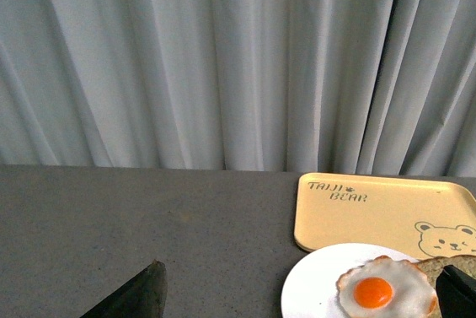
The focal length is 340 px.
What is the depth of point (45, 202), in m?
0.604
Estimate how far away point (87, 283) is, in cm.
42.7
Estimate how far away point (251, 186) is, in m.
0.647
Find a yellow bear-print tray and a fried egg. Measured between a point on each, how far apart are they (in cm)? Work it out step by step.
Yellow bear-print tray: pixel (419, 218), depth ≈ 55.2 cm
Fried egg: pixel (386, 293), depth ≈ 36.0 cm
Offset across the image ≈ 14.2 cm
Depth offset = 55.2 − 36.0 = 19.2 cm
Straight-line distance = √(offset across the image² + depth offset²) = √(14.2² + 19.2²) = 23.9 cm
